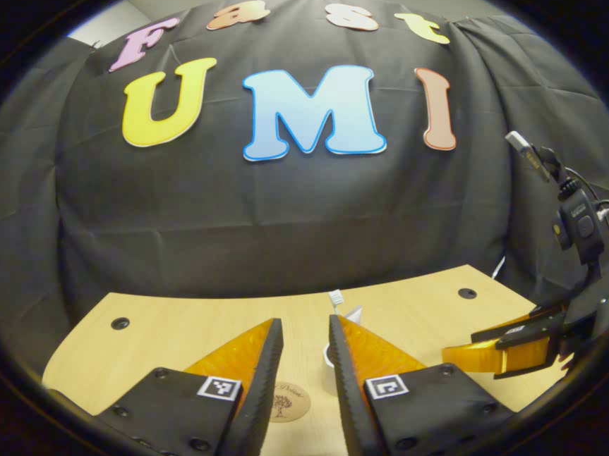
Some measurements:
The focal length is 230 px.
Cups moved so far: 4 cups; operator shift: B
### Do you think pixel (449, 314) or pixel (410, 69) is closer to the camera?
Pixel (449, 314).

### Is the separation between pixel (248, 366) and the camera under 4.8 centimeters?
No.

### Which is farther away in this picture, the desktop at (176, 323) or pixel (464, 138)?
Pixel (464, 138).

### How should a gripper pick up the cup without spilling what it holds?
Grip it gently by its sides and keep it upright while lifting.

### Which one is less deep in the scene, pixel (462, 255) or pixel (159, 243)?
Pixel (159, 243).

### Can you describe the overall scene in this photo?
A pale wooden table stands in front of a black cloth backdrop decorated with colourful letters reading "Fast UMI". A cup with a toothbrush in it and a flat piece with a tree design sit on the table, partly behind the gripper's black and orange fingers. Another black and orange gripper reaches in from the right.

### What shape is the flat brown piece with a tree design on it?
Round, like a disc

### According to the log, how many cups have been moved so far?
4 cups

